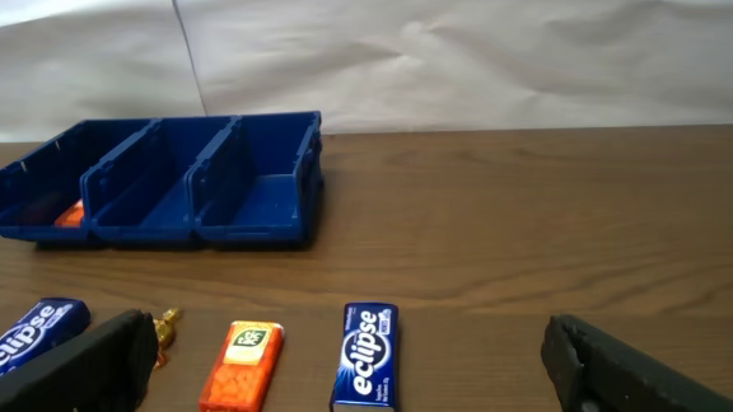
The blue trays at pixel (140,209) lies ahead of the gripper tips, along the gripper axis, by 298 mm.
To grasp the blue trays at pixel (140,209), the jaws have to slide left.
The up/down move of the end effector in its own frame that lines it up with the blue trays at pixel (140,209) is 155 mm down.
